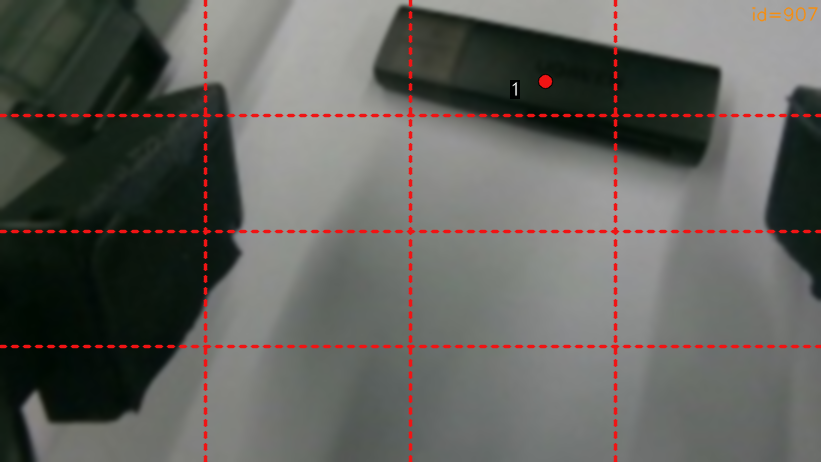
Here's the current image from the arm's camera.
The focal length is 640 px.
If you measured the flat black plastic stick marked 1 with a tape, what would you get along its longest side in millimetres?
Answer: 62
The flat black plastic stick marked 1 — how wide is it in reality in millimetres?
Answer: 17
